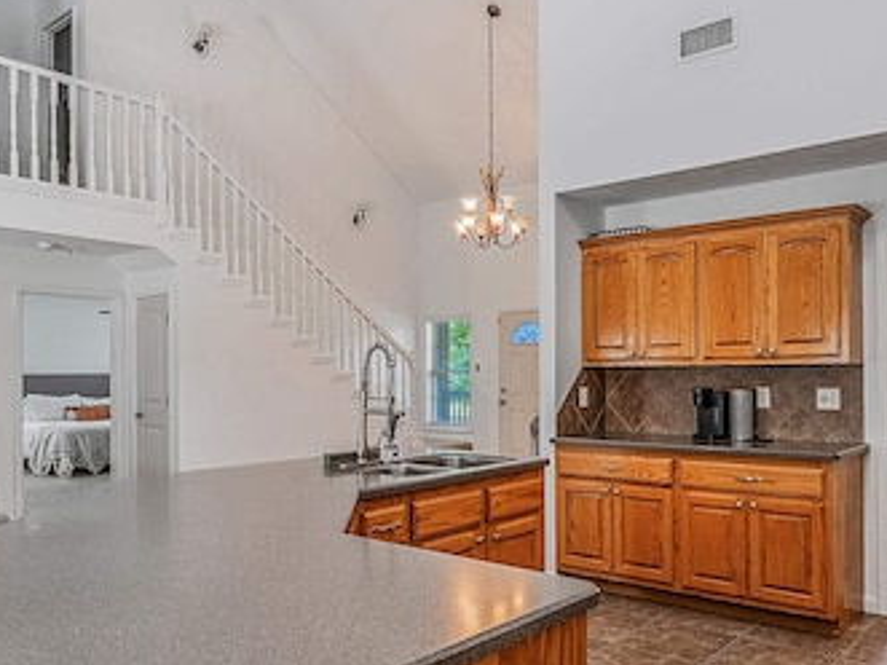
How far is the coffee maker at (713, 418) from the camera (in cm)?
468.0
